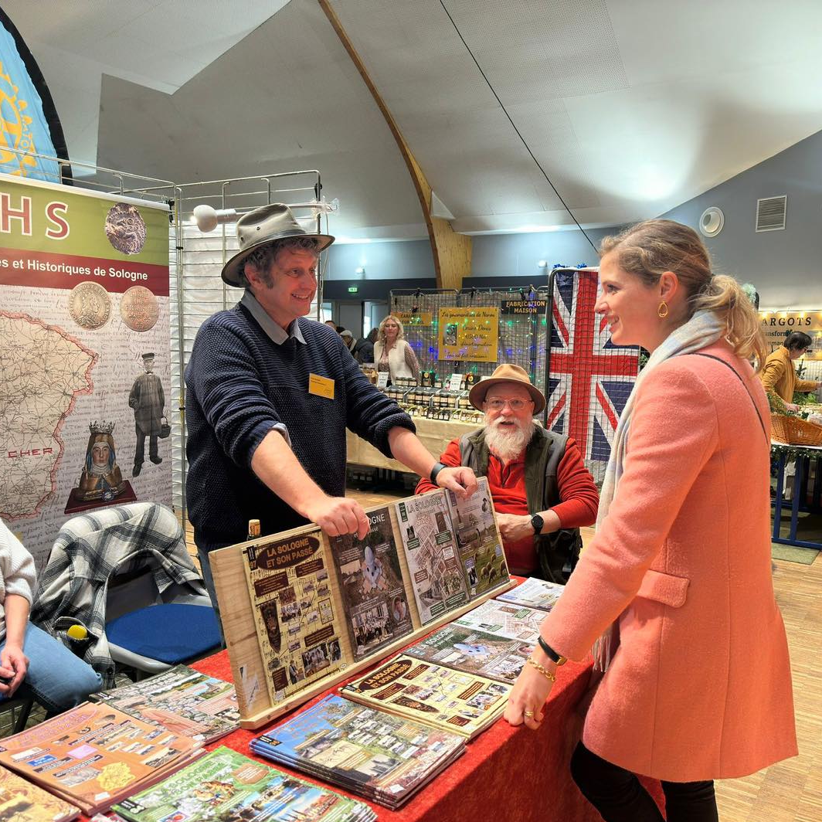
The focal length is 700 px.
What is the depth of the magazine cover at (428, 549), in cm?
167.4
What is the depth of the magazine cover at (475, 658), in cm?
152.7
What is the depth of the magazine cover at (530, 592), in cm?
193.7
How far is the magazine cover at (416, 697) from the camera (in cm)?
133.5
